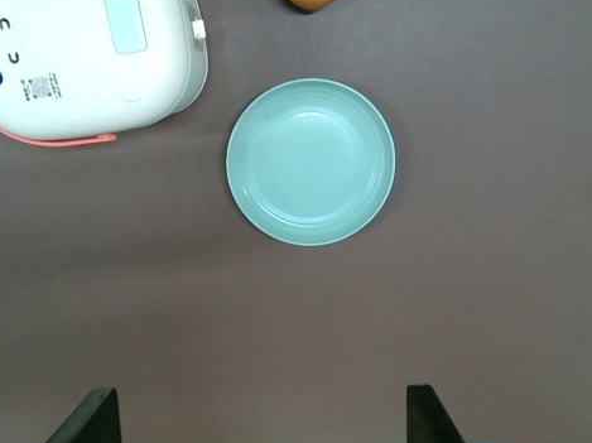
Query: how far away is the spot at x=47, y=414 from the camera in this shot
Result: 26.9 inches
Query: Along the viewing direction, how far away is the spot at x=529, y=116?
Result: 22.7 inches
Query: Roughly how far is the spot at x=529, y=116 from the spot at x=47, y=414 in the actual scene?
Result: 29.6 inches
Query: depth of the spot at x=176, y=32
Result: 15.3 inches
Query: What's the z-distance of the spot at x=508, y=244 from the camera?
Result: 24.3 inches
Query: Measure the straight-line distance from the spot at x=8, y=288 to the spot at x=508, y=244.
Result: 25.5 inches
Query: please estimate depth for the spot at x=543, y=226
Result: 24.1 inches
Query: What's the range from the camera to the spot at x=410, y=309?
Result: 25.2 inches
